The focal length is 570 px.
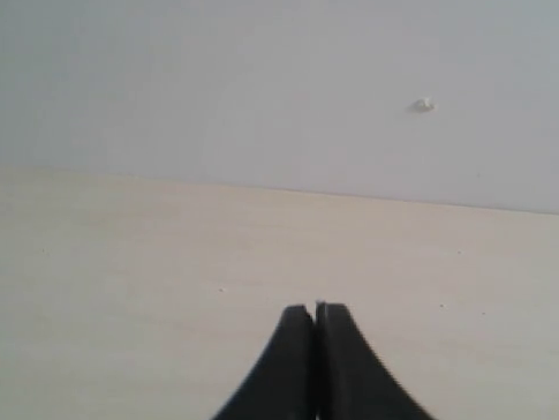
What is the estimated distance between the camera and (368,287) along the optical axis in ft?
1.787

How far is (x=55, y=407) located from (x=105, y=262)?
184 millimetres

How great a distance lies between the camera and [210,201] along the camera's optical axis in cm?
69.7

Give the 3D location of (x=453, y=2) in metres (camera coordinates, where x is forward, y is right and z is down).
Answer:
(0.607, 0.190, -0.226)

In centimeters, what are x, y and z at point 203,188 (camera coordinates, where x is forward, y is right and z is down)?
(72.7, -9.7, -2.7)

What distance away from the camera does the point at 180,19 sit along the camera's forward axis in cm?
63.7

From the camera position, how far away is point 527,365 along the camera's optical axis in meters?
0.460

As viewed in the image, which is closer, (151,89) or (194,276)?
(194,276)

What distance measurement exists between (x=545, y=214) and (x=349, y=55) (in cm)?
33.3

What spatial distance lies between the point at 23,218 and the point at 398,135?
43.5 cm

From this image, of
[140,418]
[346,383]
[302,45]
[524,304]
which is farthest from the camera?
[302,45]

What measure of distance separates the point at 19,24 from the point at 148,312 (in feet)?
1.254

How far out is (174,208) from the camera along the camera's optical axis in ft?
2.202

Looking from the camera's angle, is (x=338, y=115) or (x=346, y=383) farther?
(x=338, y=115)

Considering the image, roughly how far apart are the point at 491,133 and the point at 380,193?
154 mm

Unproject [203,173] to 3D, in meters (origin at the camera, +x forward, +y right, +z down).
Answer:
(0.734, -0.098, -0.047)

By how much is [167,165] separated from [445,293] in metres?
0.382

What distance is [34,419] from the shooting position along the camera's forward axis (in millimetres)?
384

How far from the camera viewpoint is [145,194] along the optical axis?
0.701m

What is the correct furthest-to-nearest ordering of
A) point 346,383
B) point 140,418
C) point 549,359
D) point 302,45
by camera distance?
point 302,45 → point 549,359 → point 140,418 → point 346,383

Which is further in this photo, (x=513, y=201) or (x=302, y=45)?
(x=513, y=201)

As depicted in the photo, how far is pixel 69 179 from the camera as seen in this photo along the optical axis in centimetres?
72.4

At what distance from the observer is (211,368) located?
434 mm
